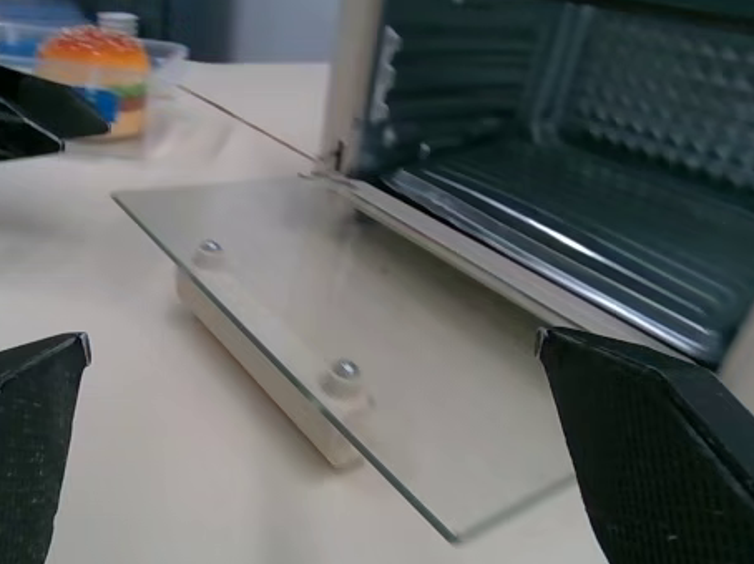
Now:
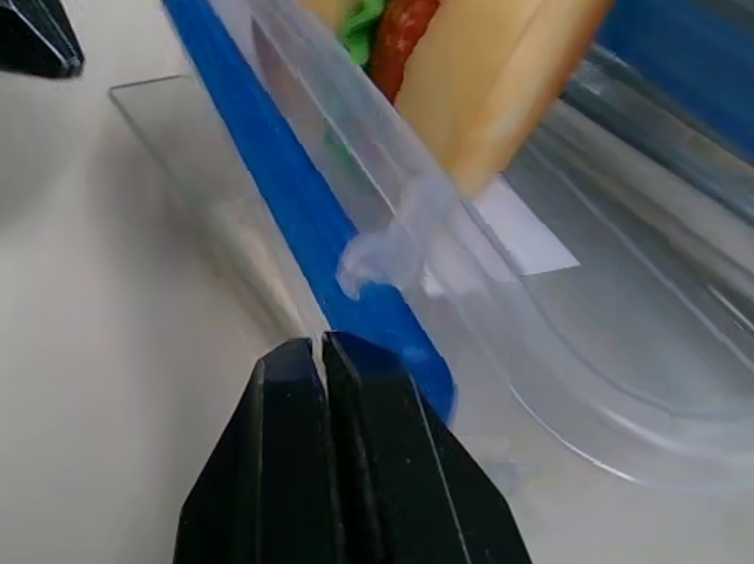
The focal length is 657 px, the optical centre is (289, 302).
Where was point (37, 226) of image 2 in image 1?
[70, 299]
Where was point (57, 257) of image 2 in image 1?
[83, 315]
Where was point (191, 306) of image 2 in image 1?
[174, 340]
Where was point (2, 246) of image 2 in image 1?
[46, 309]
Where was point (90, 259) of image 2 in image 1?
[106, 316]
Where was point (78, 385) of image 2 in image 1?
[98, 380]
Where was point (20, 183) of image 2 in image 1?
[58, 276]
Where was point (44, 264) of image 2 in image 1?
[74, 319]
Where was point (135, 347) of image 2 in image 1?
[135, 361]
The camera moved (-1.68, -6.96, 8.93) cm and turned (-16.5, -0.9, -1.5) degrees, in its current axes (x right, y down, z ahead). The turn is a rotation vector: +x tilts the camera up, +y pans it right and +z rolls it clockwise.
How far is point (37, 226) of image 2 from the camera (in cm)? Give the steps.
Match in image 1: (70, 299)
Lens distortion: small
Without the rotation = (70, 299) rotated by (16.5, 0.9, 1.5) degrees = (75, 99)
Shift in y = 99 - 226 = -127 px
Pixels from centre = 99 - 302 = -203 px
Depth = (focal length · move down - pixels from centre · move ahead) / shift = (657 · (-6.96) - (-203) · 8.93) / (-127) = (-4572.72 - (-1812.79)) / (-127) = -2759.93 / (-127) = 21.7 cm
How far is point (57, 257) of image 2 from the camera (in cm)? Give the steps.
Match in image 1: (83, 315)
Lens distortion: small
Without the rotation = (83, 315) rotated by (16.5, 0.9, 1.5) degrees = (89, 116)
Shift in y = 116 - 257 = -141 px
Pixels from centre = 116 - 302 = -186 px
Depth = (focal length · move down - pixels from centre · move ahead) / shift = (657 · (-6.96) - (-186) · 8.93) / (-141) = (-4572.72 - (-1660.98)) / (-141) = -2911.74 / (-141) = 20.7 cm
